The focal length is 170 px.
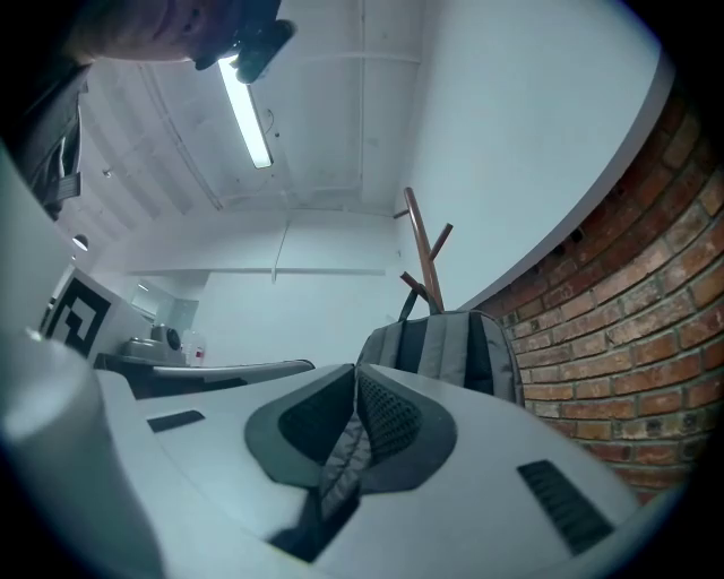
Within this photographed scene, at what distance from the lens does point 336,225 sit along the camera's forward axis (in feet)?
7.023

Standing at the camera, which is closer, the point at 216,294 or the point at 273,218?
the point at 216,294

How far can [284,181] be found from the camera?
2066 mm

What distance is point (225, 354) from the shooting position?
1.416 m

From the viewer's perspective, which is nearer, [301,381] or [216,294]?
[301,381]

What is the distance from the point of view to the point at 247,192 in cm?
221.9

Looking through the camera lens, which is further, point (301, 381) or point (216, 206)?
point (216, 206)

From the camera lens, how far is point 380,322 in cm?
160.6

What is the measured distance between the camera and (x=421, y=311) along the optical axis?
4.106 feet

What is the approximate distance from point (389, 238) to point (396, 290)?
692mm

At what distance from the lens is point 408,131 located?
1298 millimetres

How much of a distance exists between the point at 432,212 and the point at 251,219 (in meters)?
2.476

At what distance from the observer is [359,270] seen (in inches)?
72.76

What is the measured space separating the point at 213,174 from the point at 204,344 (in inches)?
96.21

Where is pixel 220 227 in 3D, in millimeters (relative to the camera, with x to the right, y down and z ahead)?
(-2199, -871, 2199)

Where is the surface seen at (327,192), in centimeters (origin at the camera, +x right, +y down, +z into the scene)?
(-43.3, -122.0, 214.2)

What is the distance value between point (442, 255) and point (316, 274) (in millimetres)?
1322
